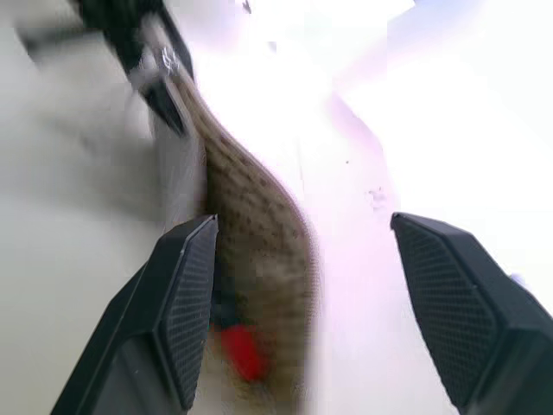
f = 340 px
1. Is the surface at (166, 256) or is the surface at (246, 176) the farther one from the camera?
the surface at (246, 176)
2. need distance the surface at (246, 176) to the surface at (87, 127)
about 4.4 inches
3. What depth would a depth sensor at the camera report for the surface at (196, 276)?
about 3.1 inches
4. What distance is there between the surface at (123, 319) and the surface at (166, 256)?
about 0.6 inches
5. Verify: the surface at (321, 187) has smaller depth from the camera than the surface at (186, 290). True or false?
false
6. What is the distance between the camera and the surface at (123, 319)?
about 2.4 inches
